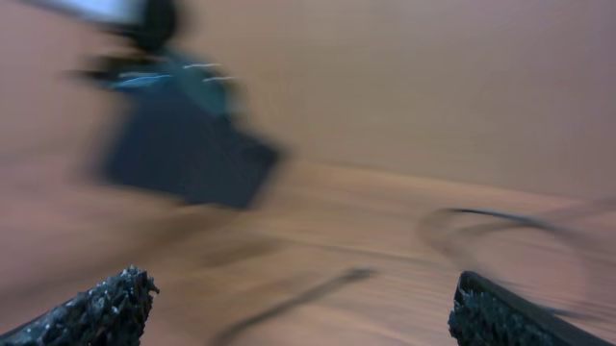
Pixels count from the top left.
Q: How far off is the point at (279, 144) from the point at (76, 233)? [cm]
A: About 43.0 cm
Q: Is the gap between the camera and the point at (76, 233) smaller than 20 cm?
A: No
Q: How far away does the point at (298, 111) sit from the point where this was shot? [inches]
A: About 27.2 in
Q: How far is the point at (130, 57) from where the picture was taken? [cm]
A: About 30.7 cm
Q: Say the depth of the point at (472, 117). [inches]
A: About 21.0 in
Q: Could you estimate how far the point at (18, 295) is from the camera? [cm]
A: About 36.1 cm
